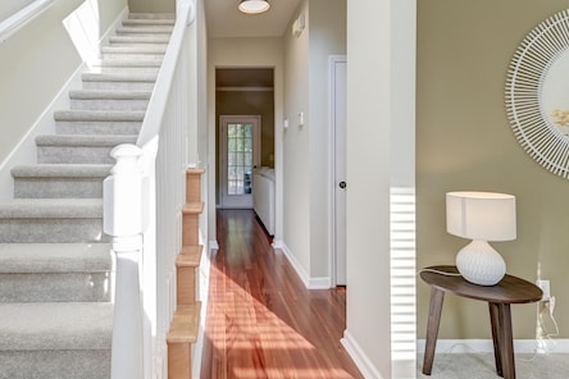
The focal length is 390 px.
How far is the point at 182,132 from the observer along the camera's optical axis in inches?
74.5

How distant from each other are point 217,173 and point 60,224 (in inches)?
261

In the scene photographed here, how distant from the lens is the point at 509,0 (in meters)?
2.42

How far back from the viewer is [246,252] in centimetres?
469

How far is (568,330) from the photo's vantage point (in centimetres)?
265

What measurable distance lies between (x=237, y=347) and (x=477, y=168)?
1.79 meters

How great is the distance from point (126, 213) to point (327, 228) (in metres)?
2.89

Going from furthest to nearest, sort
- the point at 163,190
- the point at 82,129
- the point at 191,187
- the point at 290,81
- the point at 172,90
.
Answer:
the point at 290,81
the point at 82,129
the point at 191,187
the point at 172,90
the point at 163,190

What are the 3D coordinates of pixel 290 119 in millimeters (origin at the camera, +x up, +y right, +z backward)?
(786, 50, -4380)

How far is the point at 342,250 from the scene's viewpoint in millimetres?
3647

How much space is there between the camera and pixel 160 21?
398 cm

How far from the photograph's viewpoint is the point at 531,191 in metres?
2.55

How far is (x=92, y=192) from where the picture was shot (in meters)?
2.05

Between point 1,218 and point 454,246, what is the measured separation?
248 centimetres

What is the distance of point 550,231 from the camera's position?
8.48 ft

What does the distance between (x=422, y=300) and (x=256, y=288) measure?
144cm

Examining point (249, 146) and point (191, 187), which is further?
point (249, 146)

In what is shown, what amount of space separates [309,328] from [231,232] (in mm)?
3297

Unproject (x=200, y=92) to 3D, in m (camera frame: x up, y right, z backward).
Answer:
(0.69, -0.61, -2.72)

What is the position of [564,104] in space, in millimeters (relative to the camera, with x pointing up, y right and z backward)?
(507, 1609, -2481)

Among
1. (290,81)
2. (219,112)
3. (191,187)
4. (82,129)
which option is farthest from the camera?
(219,112)

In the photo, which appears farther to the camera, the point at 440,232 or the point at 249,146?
the point at 249,146

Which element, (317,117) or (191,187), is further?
(317,117)
